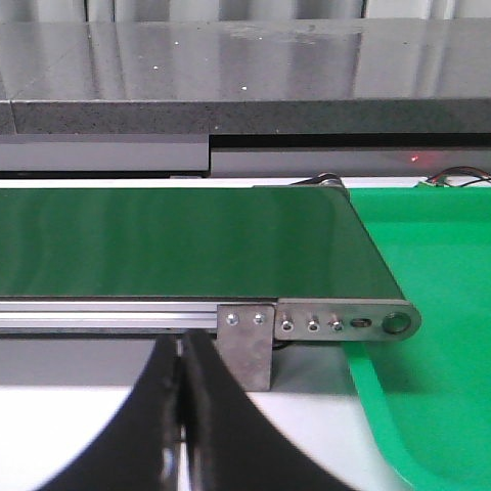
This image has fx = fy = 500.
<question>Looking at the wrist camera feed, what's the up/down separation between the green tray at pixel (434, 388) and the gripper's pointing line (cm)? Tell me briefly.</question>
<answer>Target offset 13cm down.</answer>
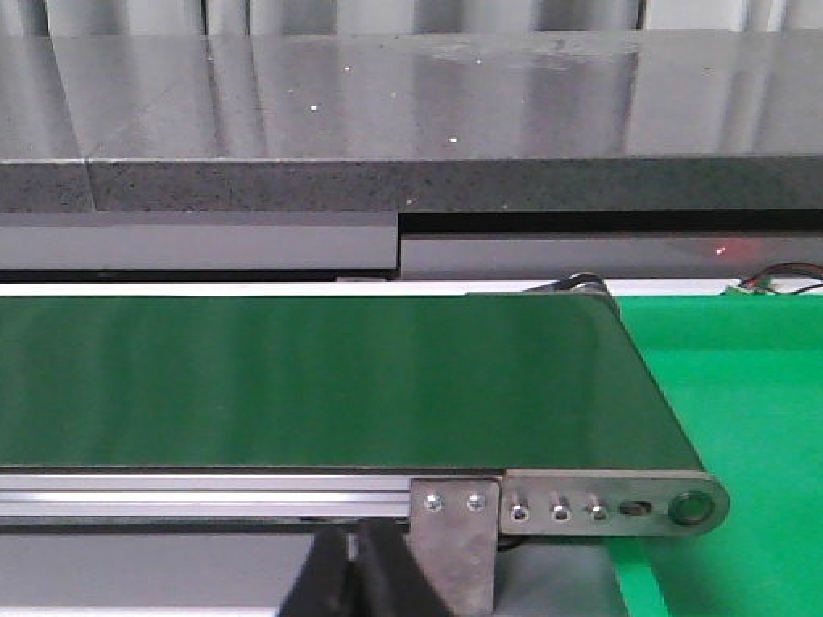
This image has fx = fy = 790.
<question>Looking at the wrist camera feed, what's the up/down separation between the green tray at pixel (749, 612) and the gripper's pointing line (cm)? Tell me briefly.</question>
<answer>Target offset 13cm down.</answer>
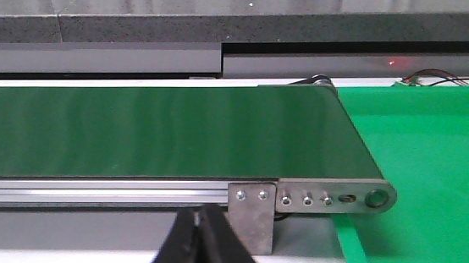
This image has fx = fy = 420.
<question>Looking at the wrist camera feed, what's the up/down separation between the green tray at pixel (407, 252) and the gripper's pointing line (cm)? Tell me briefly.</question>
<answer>Target offset 13cm down.</answer>
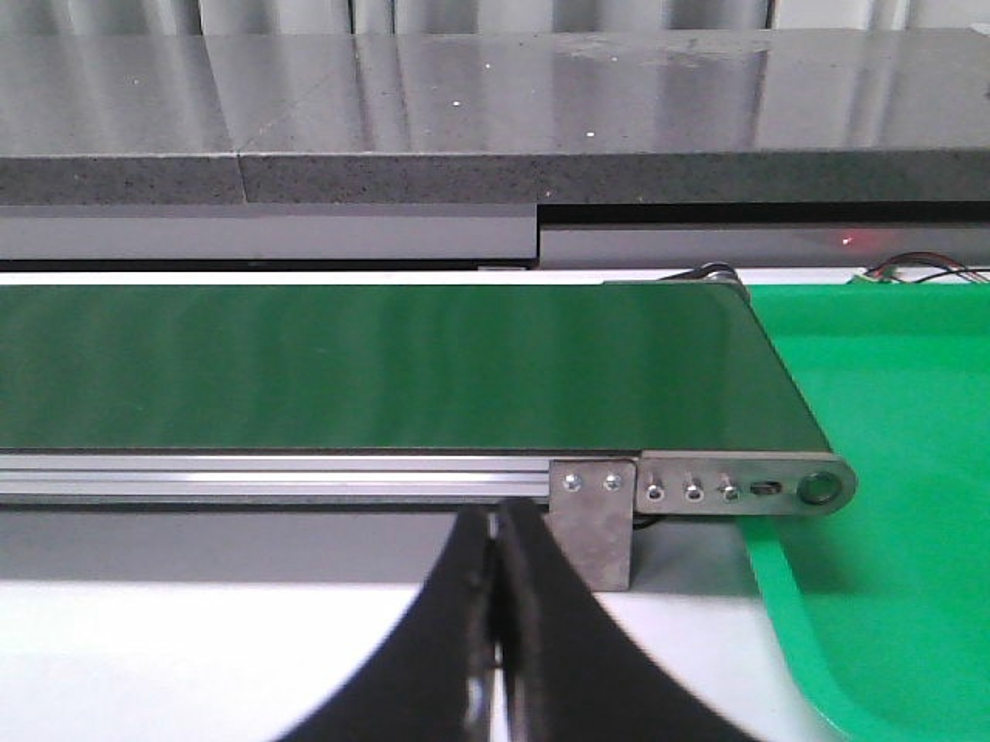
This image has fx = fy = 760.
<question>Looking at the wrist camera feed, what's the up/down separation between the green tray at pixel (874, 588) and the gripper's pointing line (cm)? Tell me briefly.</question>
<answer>Target offset 13cm down.</answer>
